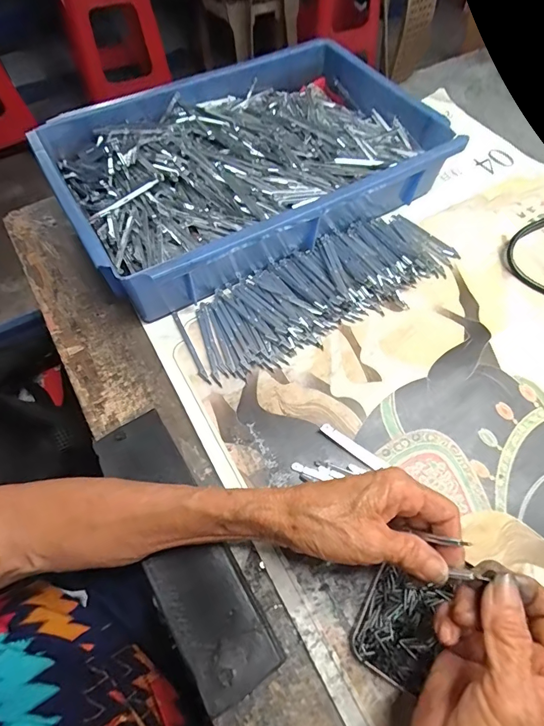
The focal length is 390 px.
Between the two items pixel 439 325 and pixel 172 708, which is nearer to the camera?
pixel 172 708

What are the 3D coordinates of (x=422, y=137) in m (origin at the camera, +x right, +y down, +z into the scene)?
(0.190, -0.284, 0.495)

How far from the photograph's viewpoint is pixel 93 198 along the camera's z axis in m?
0.447

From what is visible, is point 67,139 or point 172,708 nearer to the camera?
point 172,708

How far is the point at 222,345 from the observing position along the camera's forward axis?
395 millimetres

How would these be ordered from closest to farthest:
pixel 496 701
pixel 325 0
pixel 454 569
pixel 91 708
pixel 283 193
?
pixel 496 701 < pixel 454 569 < pixel 91 708 < pixel 283 193 < pixel 325 0

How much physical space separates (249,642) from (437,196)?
20.84 inches

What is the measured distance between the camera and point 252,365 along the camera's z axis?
383 mm

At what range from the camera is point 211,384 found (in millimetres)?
376

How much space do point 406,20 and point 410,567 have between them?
1290mm

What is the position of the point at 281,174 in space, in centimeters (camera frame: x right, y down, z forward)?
(1.2, -22.7, 47.5)

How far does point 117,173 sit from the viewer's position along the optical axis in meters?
0.456

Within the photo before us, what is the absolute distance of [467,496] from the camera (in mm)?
327

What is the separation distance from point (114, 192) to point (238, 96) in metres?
0.241

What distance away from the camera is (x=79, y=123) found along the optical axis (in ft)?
1.575

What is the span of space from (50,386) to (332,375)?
421mm

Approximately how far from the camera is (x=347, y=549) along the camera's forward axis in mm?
220

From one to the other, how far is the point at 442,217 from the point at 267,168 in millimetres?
226

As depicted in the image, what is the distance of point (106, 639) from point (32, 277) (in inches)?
14.73

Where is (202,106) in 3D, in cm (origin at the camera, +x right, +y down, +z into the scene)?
(-9.2, -33.9, 51.9)

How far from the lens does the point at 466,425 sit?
0.359 m

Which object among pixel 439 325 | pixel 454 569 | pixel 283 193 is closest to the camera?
pixel 454 569

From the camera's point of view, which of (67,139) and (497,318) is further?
(67,139)
